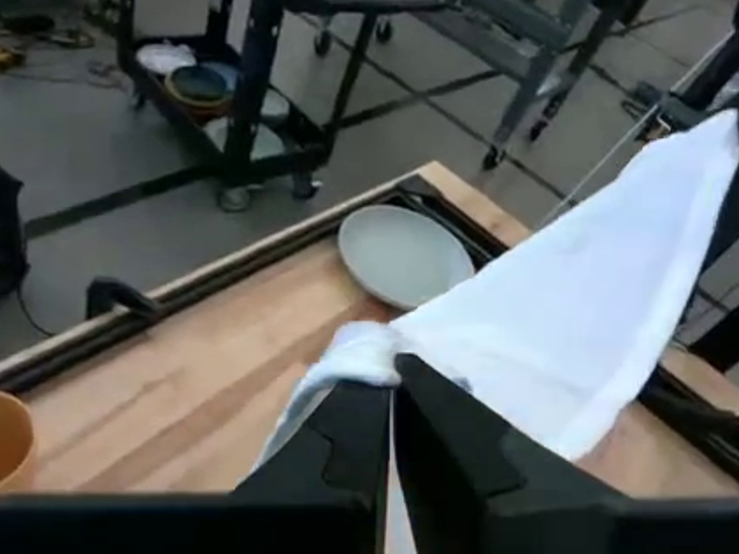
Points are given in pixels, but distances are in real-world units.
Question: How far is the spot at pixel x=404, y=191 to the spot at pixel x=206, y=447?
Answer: ~52.1 cm

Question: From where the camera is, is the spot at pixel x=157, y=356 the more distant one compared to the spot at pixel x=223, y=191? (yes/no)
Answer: no

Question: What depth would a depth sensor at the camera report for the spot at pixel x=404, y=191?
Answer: ~90.2 cm

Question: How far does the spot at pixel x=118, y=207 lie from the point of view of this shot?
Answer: ~179.3 cm

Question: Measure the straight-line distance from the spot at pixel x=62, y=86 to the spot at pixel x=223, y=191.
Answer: ~87.1 cm

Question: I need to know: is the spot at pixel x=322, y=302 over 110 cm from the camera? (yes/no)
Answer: no

